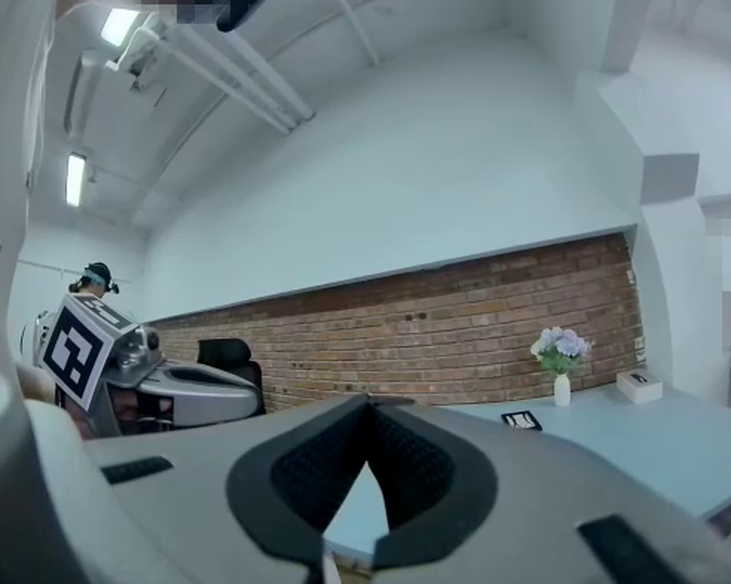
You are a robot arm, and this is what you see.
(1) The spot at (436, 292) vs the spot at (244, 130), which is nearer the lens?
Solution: The spot at (436, 292) is closer.
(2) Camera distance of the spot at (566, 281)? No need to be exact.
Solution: The depth is 0.8 metres.
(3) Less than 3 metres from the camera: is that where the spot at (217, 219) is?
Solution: Yes.
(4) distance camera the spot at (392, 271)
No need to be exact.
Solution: Maybe 1.0 metres.
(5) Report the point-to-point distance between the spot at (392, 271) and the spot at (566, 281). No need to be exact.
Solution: Looks like 0.8 metres.
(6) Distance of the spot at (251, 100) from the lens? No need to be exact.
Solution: Around 1.3 metres.
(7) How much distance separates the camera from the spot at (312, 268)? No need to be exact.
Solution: Roughly 1.2 metres from the viewpoint.
